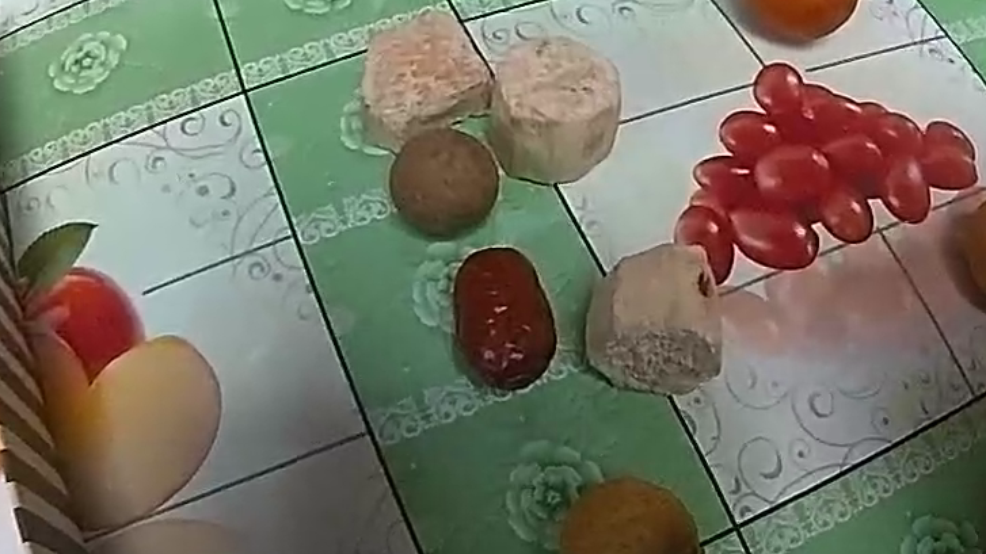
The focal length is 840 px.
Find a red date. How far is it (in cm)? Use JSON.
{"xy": [501, 318], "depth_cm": 15.8}
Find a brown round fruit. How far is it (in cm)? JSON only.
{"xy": [444, 180], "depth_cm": 16.6}
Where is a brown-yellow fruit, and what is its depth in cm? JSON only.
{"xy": [629, 542], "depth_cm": 14.0}
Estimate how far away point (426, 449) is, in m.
0.162
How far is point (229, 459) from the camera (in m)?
0.159
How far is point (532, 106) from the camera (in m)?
0.170
